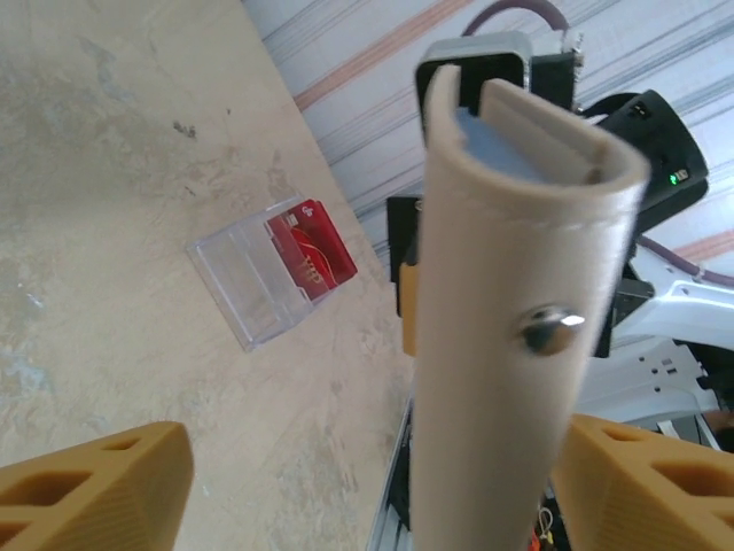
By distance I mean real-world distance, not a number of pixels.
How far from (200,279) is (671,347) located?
0.452 m

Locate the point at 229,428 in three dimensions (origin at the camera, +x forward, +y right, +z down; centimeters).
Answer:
(34.1, -10.1, 12.0)

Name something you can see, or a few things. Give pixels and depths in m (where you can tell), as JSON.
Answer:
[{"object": "clear plastic holder", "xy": [235, 288]}, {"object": "glossy red card", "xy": [315, 256], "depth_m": 0.448}]

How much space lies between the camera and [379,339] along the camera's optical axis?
25.56 inches

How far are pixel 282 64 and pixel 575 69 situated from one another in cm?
68.5

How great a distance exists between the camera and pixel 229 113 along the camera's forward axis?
1.730 feet

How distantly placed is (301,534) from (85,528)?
349 millimetres

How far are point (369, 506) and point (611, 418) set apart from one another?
0.883ft

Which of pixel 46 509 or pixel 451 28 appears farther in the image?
pixel 451 28

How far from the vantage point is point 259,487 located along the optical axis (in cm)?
34.5

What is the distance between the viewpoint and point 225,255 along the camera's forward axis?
414 millimetres

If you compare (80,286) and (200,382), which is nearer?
(80,286)

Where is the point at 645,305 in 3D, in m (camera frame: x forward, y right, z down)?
(0.310, 0.198, 0.023)

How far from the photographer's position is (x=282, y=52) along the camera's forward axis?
747 mm

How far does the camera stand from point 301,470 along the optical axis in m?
0.394

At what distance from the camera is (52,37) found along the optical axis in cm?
33.9

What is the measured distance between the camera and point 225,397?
1.148 feet

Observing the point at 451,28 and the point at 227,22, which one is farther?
the point at 451,28
